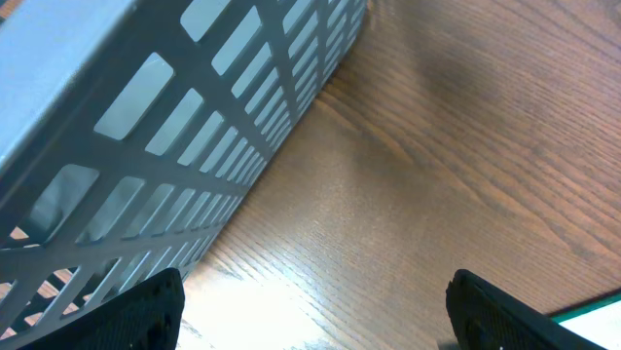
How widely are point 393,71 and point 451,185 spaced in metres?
0.130

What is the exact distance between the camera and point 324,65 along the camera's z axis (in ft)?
0.899

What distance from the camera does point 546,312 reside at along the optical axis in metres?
0.278

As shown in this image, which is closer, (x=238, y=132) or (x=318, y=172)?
(x=238, y=132)

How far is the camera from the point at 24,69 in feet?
0.258

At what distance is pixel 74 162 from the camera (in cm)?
9.4

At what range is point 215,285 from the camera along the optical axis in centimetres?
30.7

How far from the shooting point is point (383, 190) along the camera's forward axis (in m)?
0.308

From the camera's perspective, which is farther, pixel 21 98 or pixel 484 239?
pixel 484 239

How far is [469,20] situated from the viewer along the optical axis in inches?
12.97

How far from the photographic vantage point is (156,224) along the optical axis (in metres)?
0.167

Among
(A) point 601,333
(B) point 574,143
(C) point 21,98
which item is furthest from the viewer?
(B) point 574,143

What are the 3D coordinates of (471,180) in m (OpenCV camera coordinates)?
(0.155, 0.006, 0.302)

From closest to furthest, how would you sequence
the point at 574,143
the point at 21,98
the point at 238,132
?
the point at 21,98, the point at 238,132, the point at 574,143

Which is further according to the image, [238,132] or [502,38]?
[502,38]

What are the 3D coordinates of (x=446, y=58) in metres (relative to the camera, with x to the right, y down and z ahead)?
(0.141, -0.120, 0.325)

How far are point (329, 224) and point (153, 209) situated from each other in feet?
0.598

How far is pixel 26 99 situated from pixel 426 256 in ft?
0.974

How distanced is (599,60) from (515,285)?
23.9 cm

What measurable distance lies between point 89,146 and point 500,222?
12.63 inches

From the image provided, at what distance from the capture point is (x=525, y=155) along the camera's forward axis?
0.991ft

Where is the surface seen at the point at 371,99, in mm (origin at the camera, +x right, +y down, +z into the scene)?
(62, -77, 324)

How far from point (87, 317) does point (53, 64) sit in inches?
2.39
